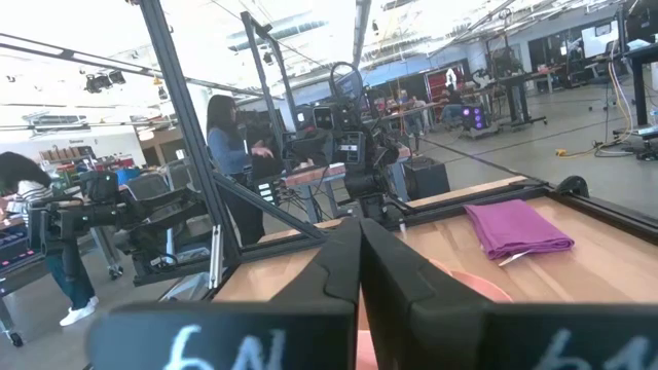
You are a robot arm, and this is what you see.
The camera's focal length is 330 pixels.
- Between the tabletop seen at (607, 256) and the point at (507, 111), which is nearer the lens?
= tabletop seen at (607, 256)
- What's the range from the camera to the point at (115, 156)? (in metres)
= 4.46
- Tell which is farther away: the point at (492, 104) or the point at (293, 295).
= point at (492, 104)
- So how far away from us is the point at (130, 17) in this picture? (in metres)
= 3.79
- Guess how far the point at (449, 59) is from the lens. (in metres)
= 4.53
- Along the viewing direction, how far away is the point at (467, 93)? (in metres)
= 4.58
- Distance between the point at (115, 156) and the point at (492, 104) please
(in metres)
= 5.22
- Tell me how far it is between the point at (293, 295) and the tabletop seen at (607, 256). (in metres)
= 0.56
